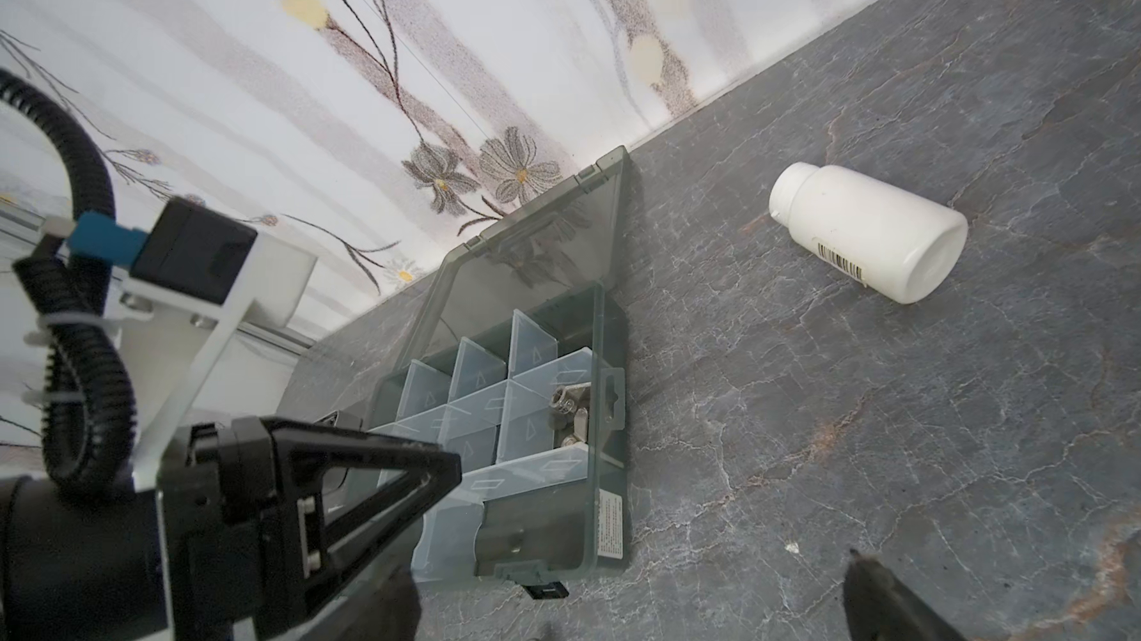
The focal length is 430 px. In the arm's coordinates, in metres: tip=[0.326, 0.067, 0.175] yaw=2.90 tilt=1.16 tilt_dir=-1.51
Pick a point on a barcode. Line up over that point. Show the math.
Barcode: at (829, 254)
Going straight down, the gripper lands at: (816, 631)
Gap right in the picture ≈ 0.057 m
Gap up in the picture ≈ 0.175 m
Picture right, in the arm's axes = (cos(yaw), sin(yaw)) = (cos(2.90), sin(2.90)) = (-0.971, 0.239)
Picture up, in the arm's axes = (-sin(yaw), cos(yaw)) = (-0.239, -0.971)
Move = gap right * picture right + gap up * picture up = 0.057 * (-0.971, 0.239) + 0.175 * (-0.239, -0.971) = (-0.097, -0.156) m
Goal = tip + move = (0.326, 0.067) + (-0.097, -0.156) = (0.229, -0.089) m
Length of the move = sqrt((-0.097)^2 + (-0.156)^2) = 0.184 m
Already lined up (within 0.02 m)? 0.184 >= 0.02, so no
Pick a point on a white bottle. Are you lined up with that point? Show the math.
White bottle: at (876, 230)
Going straight down, the gripper lands at: (816, 631)
Gap right in the picture ≈ 0.081 m
Gap up in the picture ≈ 0.165 m
Picture right, in the arm's axes = (cos(yaw), sin(yaw)) = (cos(2.90), sin(2.90)) = (-0.971, 0.239)
Picture up, in the arm's axes = (-sin(yaw), cos(yaw)) = (-0.239, -0.971)
Move = gap right * picture right + gap up * picture up = 0.081 * (-0.971, 0.239) + 0.165 * (-0.239, -0.971) = (-0.118, -0.141) m
Goal = tip + move = (0.326, 0.067) + (-0.118, -0.141) = (0.208, -0.074) m
Length of the move = sqrt((-0.118)^2 + (-0.141)^2) = 0.184 m
Lined up (within 0.02 m)? 0.184 >= 0.02, so no
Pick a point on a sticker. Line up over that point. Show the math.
Sticker: at (611, 501)
Going straight down, the gripper lands at: (816, 631)
Gap right in the picture ≈ -0.103 m
Gap up in the picture ≈ 0.065 m
Picture right, in the arm's axes = (cos(yaw), sin(yaw)) = (cos(2.90), sin(2.90)) = (-0.971, 0.239)
Picture up, in the arm's axes = (-sin(yaw), cos(yaw)) = (-0.239, -0.971)
Move = gap right * picture right + gap up * picture up = -0.103 * (-0.971, 0.239) + 0.065 * (-0.239, -0.971) = (0.084, -0.088) m
Goal = tip + move = (0.326, 0.067) + (0.084, -0.088) = (0.410, -0.021) m
Length of the move = sqrt(0.084^2 + (-0.088)^2) = 0.122 m
Already lined up (within 0.02 m)? 0.122 >= 0.02, so no
